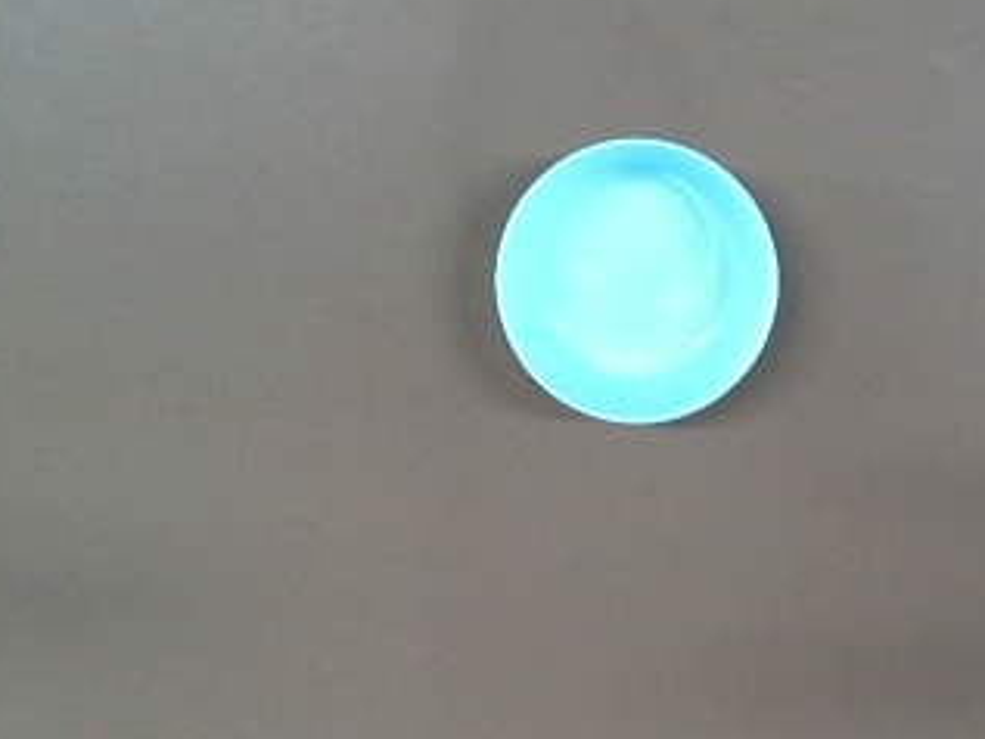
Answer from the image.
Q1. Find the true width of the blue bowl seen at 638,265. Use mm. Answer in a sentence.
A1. From the image, the width of the blue bowl seen at 638,265 is estimated at 122 mm.

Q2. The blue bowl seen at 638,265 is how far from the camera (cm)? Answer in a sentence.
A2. From the viewpoint of this photo, the blue bowl seen at 638,265 is 55.1 cm away.

